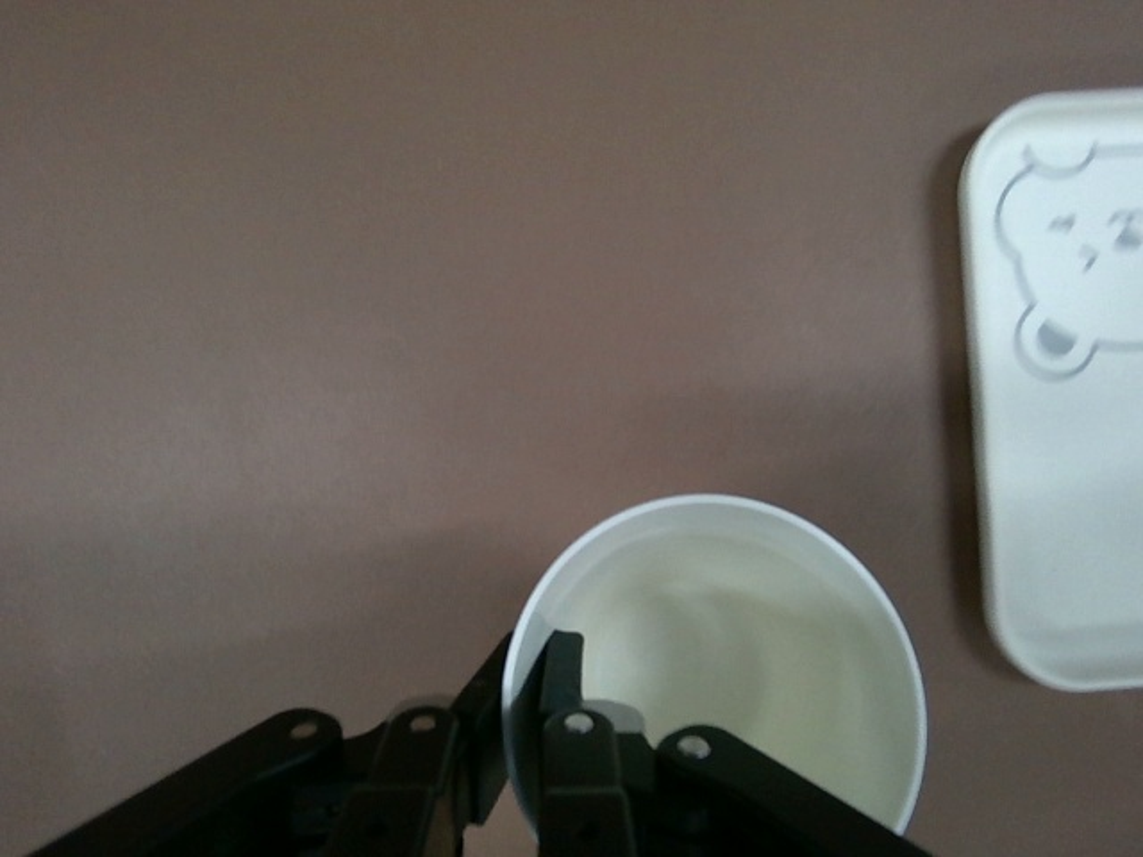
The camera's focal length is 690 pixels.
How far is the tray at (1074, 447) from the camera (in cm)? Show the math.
Actual size ≈ 22.1 cm
Edges: (1051, 95), (1051, 686)
Apparent size = 686 − 95 = 591 px
Depth = focal length × actual size ÷ apparent size = 690 × 22.1 ÷ 591 = 25.8 cm
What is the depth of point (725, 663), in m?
0.20
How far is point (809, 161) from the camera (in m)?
0.27
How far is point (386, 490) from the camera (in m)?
0.26
